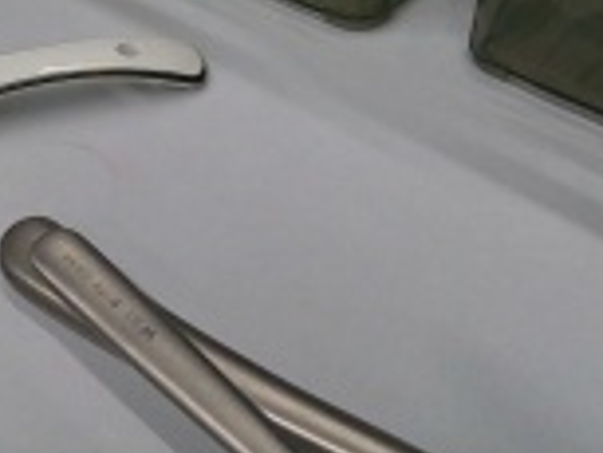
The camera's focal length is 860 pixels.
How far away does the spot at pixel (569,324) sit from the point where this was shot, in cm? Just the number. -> 17.7
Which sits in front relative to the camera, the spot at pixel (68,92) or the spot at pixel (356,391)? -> spot at pixel (356,391)
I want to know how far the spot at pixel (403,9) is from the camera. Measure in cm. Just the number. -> 24.7
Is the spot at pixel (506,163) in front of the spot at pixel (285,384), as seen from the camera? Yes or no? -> no
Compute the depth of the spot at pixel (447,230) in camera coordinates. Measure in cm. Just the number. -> 19.4
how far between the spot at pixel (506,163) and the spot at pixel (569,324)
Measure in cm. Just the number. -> 4.5
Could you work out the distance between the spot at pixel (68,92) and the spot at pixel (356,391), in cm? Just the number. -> 11.7
